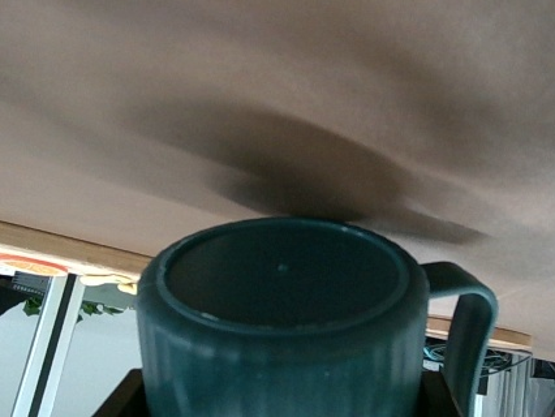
more distant: point (43,385) or the cup near (280,379) - point (43,385)
dist point (525,288) to the cup near (280,379) - 0.170 meters
shallower of point (242,121) and point (497,286) - point (242,121)
point (525,288) camera depth - 0.228 meters
foreground pick, point (456,197) vs point (201,193) - point (456,197)
point (310,181) z distance from camera - 0.138 meters
